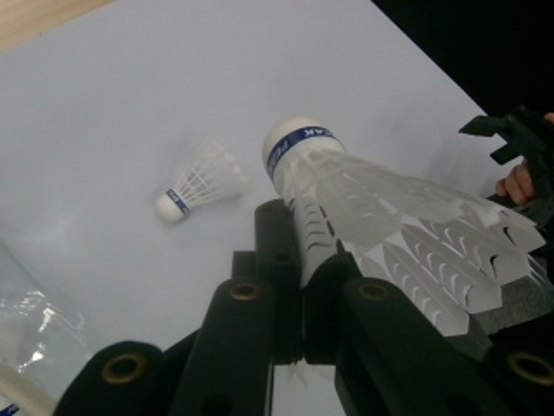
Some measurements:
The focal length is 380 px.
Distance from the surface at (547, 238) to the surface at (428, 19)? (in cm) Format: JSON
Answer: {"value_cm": 37.5}
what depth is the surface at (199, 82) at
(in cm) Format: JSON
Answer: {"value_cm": 39.2}
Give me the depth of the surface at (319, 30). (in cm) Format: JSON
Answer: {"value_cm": 48.2}
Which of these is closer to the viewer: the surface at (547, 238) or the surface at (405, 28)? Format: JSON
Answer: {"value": "surface at (547, 238)"}
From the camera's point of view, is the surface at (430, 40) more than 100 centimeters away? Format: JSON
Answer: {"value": false}
